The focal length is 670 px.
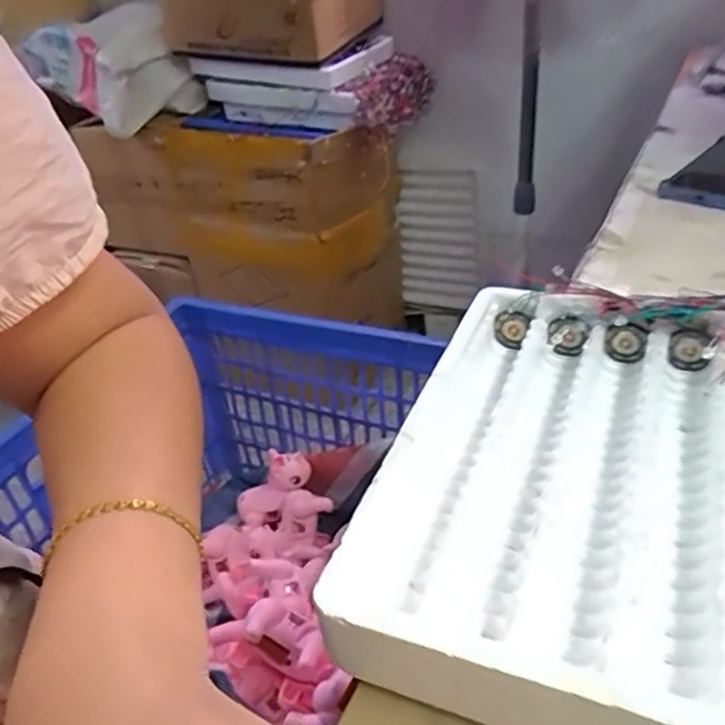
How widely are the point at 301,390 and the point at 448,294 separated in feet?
2.343

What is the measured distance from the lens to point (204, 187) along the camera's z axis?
1426 mm

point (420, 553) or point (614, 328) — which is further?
point (614, 328)

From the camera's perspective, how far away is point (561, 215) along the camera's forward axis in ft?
4.142

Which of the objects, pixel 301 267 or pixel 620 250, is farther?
pixel 301 267

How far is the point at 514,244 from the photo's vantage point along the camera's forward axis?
1.467 metres

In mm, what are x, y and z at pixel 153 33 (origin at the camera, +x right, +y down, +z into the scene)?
(-412, -649, 1322)

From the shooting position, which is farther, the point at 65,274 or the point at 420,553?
the point at 420,553

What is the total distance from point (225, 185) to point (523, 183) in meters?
0.609

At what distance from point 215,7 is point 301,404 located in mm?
754

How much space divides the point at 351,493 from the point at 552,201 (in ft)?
2.172

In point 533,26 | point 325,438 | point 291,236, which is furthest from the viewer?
point 291,236

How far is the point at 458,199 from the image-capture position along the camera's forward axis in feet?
5.206

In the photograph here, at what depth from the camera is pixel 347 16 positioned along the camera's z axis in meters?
1.291

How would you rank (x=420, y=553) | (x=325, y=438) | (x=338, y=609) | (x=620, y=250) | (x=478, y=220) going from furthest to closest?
(x=478, y=220), (x=325, y=438), (x=620, y=250), (x=420, y=553), (x=338, y=609)

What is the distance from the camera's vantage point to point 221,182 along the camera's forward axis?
140.3 cm

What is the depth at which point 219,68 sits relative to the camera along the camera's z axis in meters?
1.343

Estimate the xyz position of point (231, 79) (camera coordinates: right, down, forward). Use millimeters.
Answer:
(-266, -575, 1363)

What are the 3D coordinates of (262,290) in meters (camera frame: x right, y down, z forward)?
(-0.212, -0.152, 1.424)

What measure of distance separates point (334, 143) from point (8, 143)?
1.173 meters

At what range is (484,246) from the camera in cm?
158.9

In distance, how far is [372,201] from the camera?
130.8cm

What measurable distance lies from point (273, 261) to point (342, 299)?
17.5 cm
